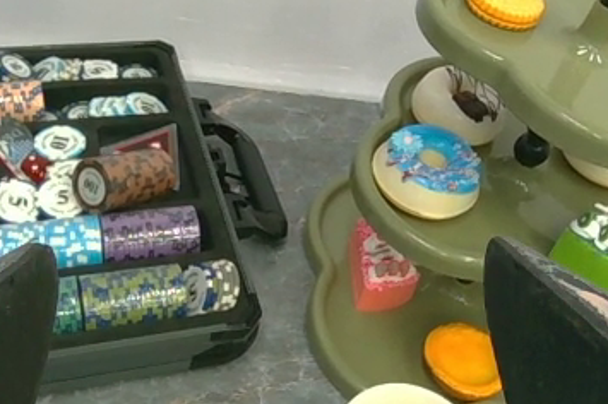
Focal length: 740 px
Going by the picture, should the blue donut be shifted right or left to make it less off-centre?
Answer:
left
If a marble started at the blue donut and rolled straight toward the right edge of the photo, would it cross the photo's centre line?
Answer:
no
